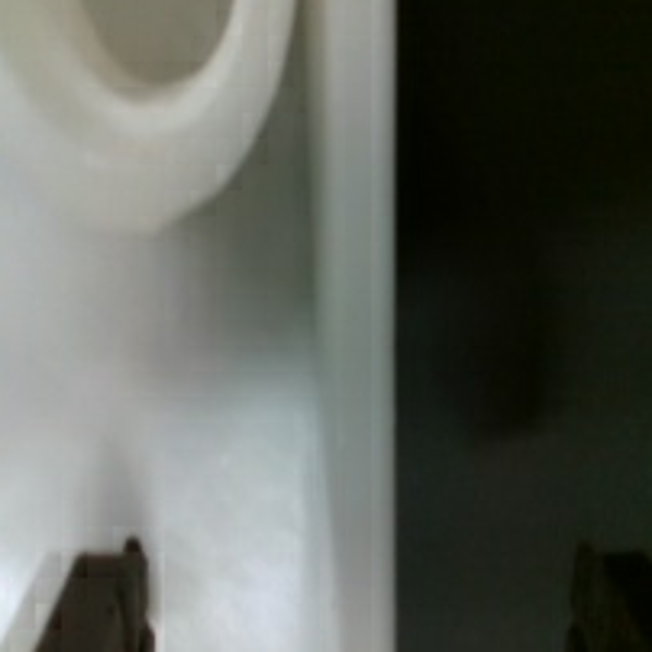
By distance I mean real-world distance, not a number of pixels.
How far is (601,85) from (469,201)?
2.7 centimetres

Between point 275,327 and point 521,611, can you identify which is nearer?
point 275,327

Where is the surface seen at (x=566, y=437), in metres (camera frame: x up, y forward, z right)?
(-0.014, 0.111, 0.052)

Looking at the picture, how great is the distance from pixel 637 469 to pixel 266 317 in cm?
8.6

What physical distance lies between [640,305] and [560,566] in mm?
37

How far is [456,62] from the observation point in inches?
3.60

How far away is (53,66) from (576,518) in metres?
0.115

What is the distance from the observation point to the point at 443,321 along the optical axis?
10.1 cm

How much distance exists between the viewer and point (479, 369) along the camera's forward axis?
10.5cm

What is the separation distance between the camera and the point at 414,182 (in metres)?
0.095

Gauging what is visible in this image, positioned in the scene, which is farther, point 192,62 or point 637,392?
point 637,392

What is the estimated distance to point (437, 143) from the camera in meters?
0.094

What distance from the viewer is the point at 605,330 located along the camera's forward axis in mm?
107

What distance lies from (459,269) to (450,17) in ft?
0.087

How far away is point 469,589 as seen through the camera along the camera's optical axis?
11.4 cm

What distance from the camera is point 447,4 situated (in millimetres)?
89

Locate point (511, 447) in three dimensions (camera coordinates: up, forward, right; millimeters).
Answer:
(-15, 110, 40)

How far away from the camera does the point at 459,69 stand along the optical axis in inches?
3.61

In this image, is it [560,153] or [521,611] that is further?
[521,611]

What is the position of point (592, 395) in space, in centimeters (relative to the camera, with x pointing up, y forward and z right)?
(-0.8, 11.0, 5.7)
